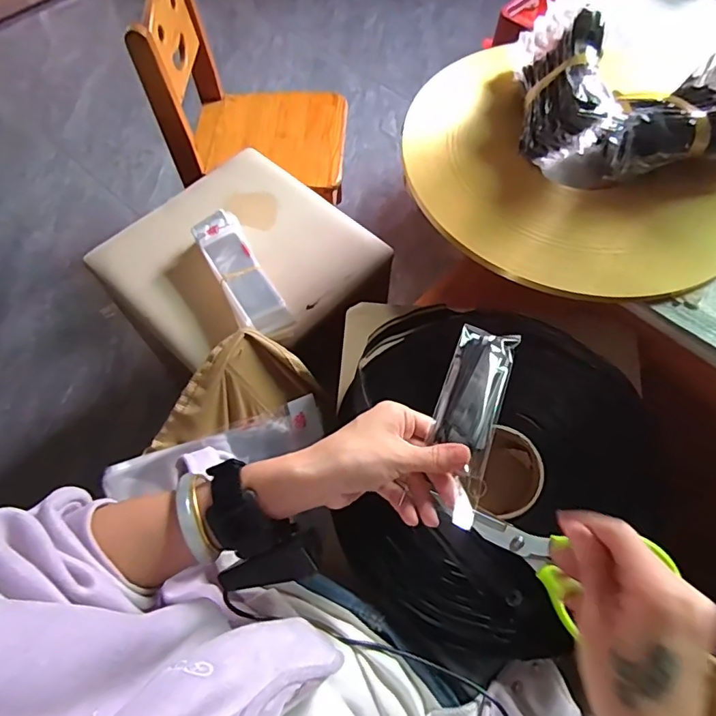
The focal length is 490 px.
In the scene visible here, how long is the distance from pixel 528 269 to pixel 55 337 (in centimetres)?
99.4

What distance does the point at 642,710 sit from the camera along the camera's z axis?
0.23m

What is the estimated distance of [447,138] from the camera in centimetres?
55.1

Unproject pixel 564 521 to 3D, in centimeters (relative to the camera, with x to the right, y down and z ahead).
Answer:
(13.0, 10.3, 30.8)

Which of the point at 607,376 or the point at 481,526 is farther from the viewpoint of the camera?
the point at 607,376

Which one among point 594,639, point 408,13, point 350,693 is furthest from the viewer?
point 408,13

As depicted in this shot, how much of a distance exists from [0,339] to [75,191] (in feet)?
1.51

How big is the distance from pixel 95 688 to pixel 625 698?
0.26m

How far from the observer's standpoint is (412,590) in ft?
1.33

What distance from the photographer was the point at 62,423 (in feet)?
3.22

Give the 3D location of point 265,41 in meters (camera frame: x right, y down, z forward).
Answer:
(-0.299, -1.025, 1.588)

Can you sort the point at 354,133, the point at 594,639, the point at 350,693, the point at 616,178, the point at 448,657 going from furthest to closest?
1. the point at 354,133
2. the point at 616,178
3. the point at 448,657
4. the point at 350,693
5. the point at 594,639

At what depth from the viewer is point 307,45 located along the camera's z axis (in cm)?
160.8

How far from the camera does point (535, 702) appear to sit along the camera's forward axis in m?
0.40

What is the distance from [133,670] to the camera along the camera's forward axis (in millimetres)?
269

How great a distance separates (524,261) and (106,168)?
1.26 m

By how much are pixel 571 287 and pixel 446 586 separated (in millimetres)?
292

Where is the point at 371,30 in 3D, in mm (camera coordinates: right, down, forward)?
(47, -1100, 1649)

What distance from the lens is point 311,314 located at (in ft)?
2.22

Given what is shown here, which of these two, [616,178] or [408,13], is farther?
[408,13]

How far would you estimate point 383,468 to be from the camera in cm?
33.2

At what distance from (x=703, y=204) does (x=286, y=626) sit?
1.814 ft

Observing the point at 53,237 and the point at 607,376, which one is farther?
the point at 53,237
